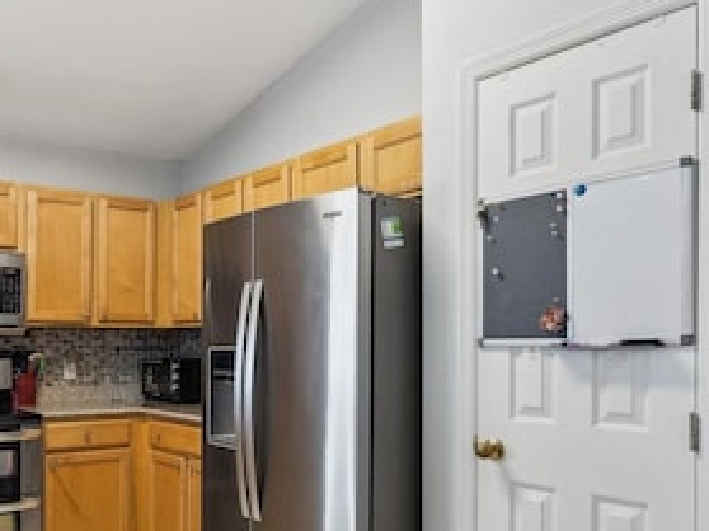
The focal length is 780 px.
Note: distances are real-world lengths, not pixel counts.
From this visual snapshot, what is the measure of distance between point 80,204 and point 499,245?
2615 millimetres

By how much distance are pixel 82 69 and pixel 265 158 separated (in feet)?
3.53

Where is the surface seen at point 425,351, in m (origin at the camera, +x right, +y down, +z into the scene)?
(0.22, 0.29, 2.62)

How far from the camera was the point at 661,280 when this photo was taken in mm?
2094

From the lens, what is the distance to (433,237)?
8.72ft

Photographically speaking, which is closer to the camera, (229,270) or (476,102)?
(476,102)

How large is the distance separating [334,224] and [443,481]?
909 millimetres

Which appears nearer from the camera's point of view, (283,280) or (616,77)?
(616,77)

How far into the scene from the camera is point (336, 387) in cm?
256

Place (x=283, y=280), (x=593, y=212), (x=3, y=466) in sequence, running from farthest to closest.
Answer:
(x=3, y=466), (x=283, y=280), (x=593, y=212)

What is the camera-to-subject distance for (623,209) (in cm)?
219

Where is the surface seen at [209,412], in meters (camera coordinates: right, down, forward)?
(-0.60, 0.61, 3.10)

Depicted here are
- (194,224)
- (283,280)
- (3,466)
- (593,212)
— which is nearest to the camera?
(593,212)

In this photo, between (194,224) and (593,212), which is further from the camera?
(194,224)

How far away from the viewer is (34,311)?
3.93 meters

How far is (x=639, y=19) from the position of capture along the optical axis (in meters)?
2.25

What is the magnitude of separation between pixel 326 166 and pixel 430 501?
1740 mm

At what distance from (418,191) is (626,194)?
118 centimetres

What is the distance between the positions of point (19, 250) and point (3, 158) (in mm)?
646

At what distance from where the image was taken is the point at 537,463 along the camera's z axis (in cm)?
228

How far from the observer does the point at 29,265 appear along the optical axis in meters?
3.91

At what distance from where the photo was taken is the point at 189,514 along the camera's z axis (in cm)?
364

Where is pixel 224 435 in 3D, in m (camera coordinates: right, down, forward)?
(-0.52, 0.68, 3.01)
